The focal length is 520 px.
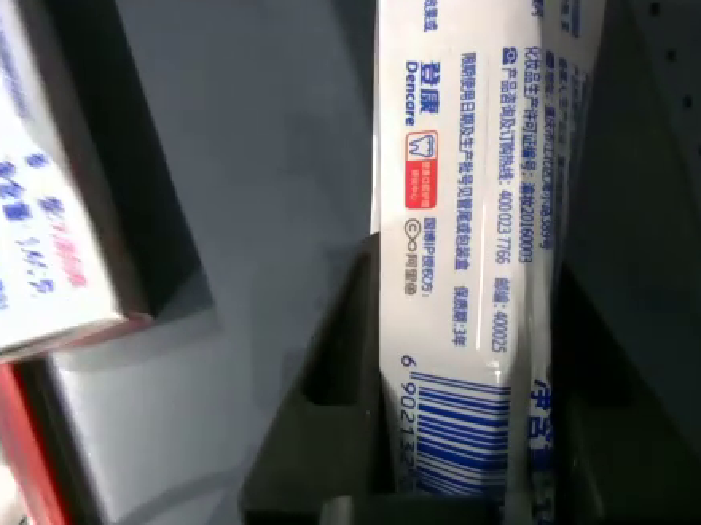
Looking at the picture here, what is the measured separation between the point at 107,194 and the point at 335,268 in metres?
0.083

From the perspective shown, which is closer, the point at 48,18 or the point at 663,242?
the point at 48,18

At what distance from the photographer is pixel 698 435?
249 millimetres

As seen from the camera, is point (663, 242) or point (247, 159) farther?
point (663, 242)

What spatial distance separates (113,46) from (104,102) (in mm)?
20

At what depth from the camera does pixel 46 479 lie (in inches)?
6.94

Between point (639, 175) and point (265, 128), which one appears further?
point (639, 175)

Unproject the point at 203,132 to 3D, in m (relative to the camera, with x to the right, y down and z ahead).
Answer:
(-0.054, -0.048, 0.203)

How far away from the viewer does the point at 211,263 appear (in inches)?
7.89

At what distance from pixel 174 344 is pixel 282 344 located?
38mm

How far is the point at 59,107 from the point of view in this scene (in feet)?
0.536

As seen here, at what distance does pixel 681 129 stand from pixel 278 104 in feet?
0.617

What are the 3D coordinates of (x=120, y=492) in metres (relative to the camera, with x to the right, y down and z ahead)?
(-0.075, 0.076, 0.183)

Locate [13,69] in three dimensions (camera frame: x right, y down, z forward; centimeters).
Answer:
(-8.7, -5.1, 15.0)

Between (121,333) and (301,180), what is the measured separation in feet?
0.275

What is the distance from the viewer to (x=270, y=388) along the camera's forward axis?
0.201m

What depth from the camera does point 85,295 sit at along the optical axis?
0.147 m

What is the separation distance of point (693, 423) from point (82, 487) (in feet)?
0.874

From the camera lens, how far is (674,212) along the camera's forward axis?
0.250m

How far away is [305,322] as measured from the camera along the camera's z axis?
0.680 feet

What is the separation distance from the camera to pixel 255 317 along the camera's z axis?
7.98 inches
